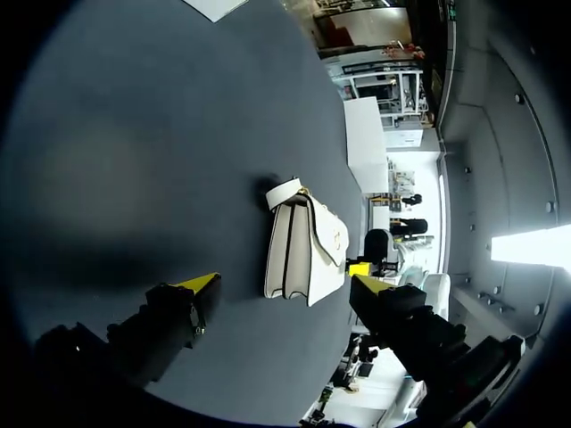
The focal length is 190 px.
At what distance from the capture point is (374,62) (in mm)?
2096

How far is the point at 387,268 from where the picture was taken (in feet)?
1.192

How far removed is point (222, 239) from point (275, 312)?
0.153m

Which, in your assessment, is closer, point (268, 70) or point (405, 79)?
point (268, 70)

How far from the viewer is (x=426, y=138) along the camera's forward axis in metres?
4.093

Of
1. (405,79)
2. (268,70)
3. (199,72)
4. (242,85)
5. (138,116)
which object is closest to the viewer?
(138,116)

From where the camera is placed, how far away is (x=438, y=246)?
12.876 feet

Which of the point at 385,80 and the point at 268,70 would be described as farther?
the point at 385,80

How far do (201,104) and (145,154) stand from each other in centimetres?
7.6

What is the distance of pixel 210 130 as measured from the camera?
0.527 ft

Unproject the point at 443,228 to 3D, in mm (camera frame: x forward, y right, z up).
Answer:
(3828, 4366, -442)

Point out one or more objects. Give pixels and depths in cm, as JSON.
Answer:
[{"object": "bag", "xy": [304, 255], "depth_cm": 21.2}]

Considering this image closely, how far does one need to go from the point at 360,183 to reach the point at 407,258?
16.80 inches

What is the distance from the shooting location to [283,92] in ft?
0.905

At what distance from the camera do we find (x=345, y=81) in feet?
8.523

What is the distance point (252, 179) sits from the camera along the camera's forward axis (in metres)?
0.219

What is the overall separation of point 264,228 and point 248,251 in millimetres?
39

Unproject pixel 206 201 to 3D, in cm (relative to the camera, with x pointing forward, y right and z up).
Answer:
(16.2, -7.2, 1.1)
